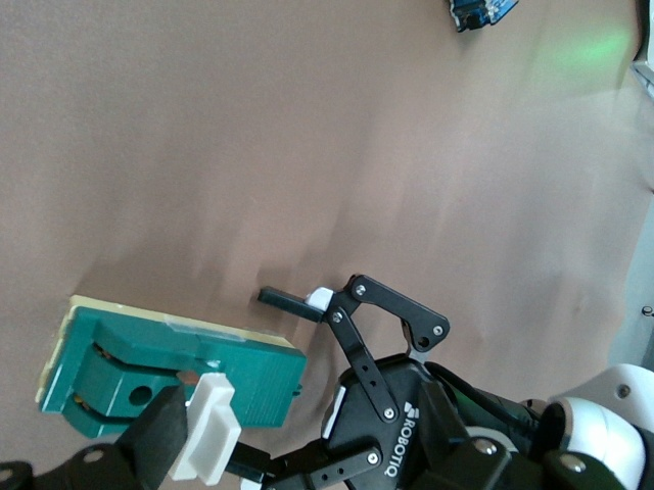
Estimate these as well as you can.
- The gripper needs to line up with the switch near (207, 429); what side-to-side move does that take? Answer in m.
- I'd say 0.033 m to the left.
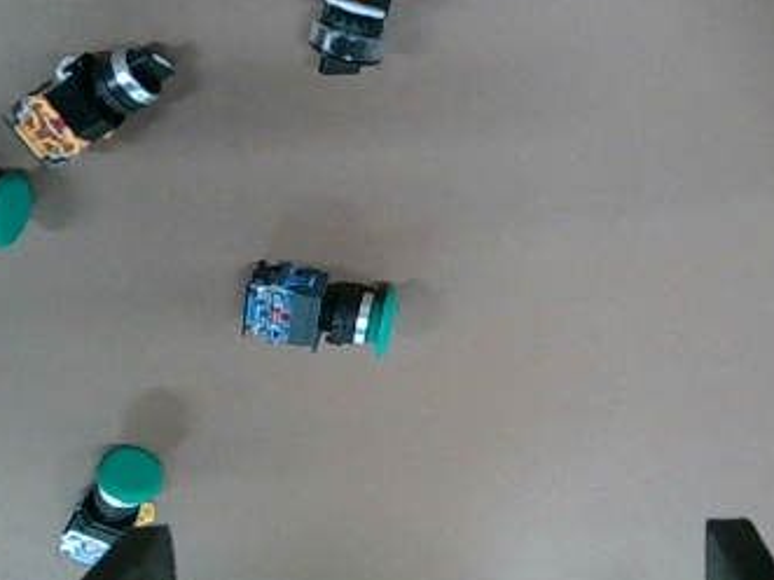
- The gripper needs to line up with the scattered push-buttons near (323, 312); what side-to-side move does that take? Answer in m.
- I'd say 0.081 m to the left.
